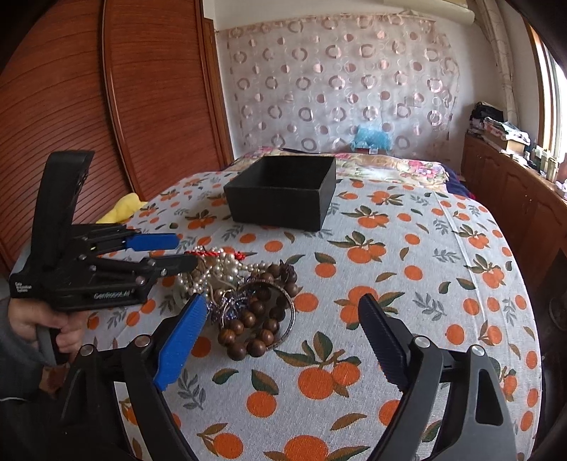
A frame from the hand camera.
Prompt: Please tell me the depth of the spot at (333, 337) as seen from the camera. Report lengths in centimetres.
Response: 15.8 cm.

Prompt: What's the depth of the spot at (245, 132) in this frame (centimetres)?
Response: 216.6 cm.

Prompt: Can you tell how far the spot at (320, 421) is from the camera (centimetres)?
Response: 10.6 cm.

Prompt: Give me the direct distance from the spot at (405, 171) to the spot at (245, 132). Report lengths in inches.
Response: 68.3 in.

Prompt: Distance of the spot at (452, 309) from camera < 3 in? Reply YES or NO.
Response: NO.

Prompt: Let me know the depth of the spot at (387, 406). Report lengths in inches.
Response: 4.1 in.

